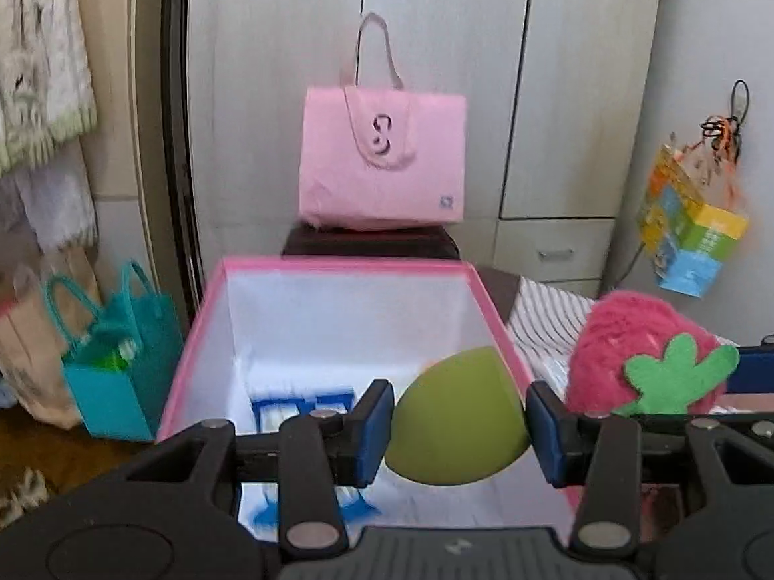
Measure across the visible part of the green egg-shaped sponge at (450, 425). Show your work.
Physical size ≈ 3.6 cm
Edge pixels: (424, 371), (477, 480)
Size in the image = √((477 − 424)² + (480 − 371)²) = 121 px
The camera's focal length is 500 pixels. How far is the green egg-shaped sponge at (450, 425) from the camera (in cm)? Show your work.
Depth = focal length × physical size / size in the image = 500 × 3.6 / 121 = 14.9 cm
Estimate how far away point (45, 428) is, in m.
0.952
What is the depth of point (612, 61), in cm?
105.1
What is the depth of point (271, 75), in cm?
87.4
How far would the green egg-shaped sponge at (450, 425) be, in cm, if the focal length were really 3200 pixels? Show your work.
Depth = focal length × physical size / size in the image = 3200 × 3.6 / 121 = 95.2 cm
